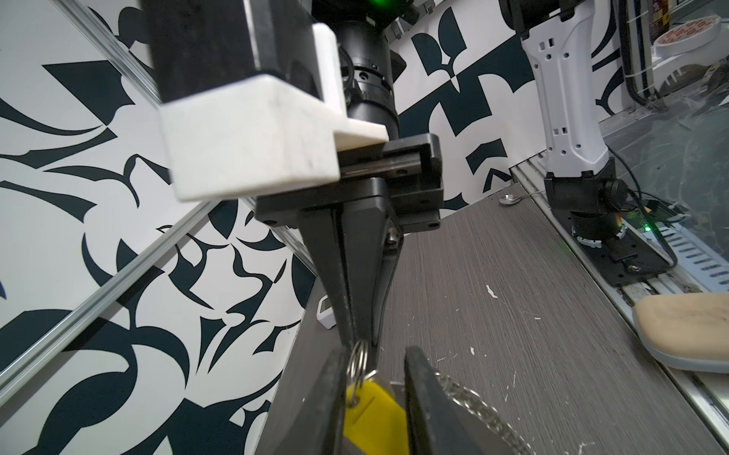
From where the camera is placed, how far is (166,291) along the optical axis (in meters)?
0.56

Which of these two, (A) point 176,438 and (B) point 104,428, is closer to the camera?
(B) point 104,428

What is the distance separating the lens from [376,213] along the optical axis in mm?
118

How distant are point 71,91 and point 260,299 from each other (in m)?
0.61

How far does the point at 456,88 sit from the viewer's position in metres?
0.63

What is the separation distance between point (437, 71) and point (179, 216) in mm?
726

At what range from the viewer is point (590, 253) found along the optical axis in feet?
1.36

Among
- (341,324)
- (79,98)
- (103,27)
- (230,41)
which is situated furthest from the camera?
(103,27)

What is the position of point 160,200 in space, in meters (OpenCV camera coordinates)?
(-0.522, -0.038, 0.620)

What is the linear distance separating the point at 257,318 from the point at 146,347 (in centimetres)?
25.0

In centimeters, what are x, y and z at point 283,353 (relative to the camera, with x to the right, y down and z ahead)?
(-26.2, 36.9, 73.6)

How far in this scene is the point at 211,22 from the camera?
0.161ft

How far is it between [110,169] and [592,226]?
943 mm

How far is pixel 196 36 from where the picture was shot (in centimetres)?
5.0

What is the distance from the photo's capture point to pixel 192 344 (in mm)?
562

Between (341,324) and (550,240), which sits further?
(550,240)

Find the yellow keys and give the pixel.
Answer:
(372, 411)

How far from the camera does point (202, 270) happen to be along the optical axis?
64.0 centimetres
